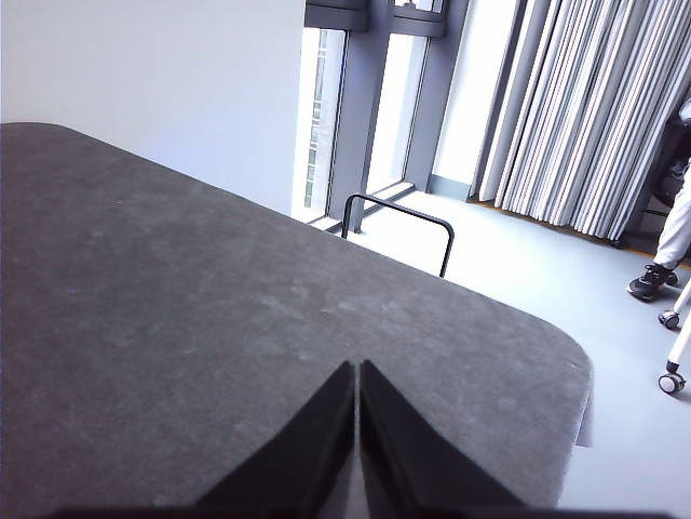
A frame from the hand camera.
| camera-to-point (499,138) distance | 2.64 m |
| camera-to-point (524,238) distance | 2.52 m |
| camera-to-point (609,77) distance | 2.37 m |
